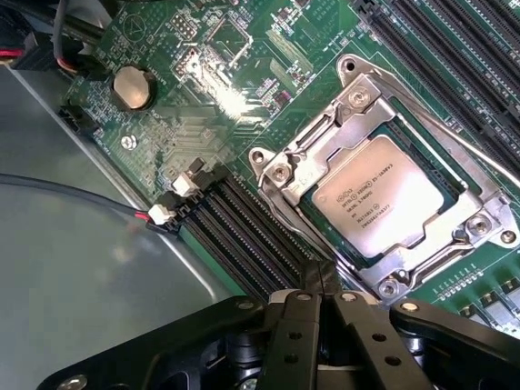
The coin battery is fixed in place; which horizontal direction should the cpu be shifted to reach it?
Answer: Left
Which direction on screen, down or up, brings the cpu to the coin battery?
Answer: Up
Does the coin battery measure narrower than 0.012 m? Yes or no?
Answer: No
